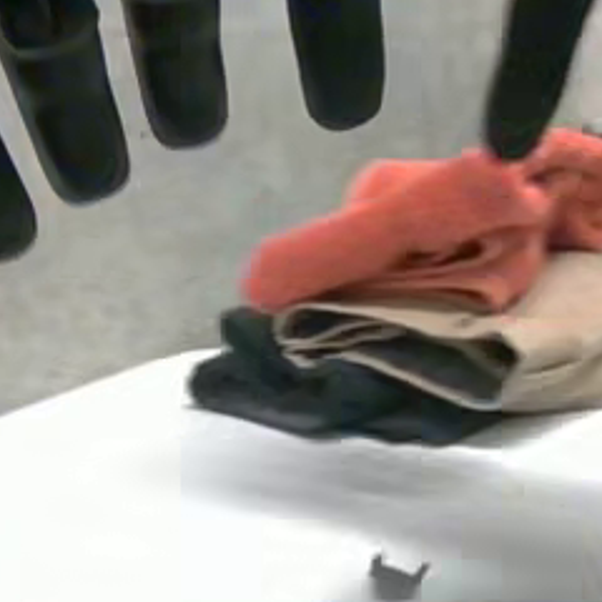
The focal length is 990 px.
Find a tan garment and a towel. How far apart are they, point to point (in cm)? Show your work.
Tan garment: pixel (600, 317), depth ~ 56.2 cm
Towel: pixel (460, 229), depth ~ 55.2 cm
Gap across the image ~ 9.5 cm
Depth gap = 56.2 - 55.2 = 1.0 cm
Straight-line distance = sqrt(gap across the image**2 + depth gap**2) = sqrt(9.5**2 + 1.0**2) = 9.6 cm
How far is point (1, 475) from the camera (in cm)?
63.9
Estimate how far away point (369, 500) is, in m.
0.496
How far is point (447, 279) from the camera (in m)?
0.558
